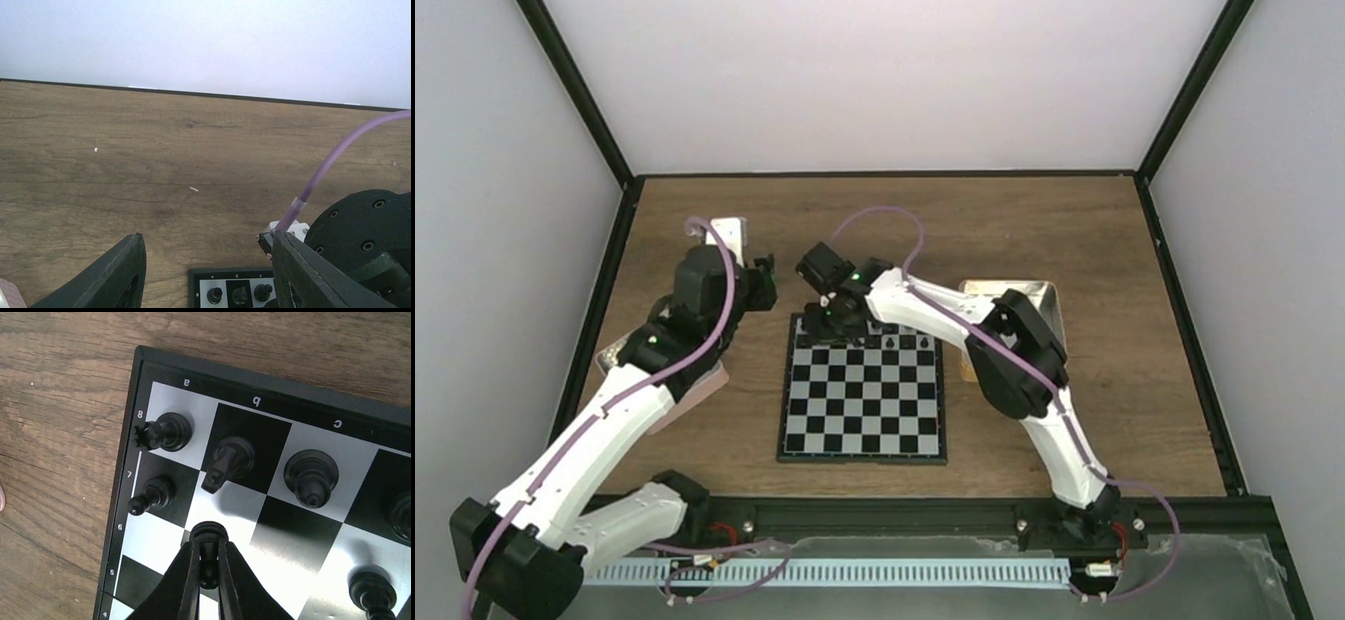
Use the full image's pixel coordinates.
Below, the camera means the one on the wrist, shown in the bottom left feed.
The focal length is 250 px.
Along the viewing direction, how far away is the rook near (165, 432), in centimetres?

10.0 centimetres

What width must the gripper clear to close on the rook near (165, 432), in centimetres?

1.5 centimetres

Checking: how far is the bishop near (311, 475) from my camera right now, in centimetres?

7.6 centimetres

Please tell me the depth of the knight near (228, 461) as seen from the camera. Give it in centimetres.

8.3 centimetres

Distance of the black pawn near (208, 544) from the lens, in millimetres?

92 millimetres

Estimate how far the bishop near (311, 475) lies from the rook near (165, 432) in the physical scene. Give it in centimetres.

5.6 centimetres

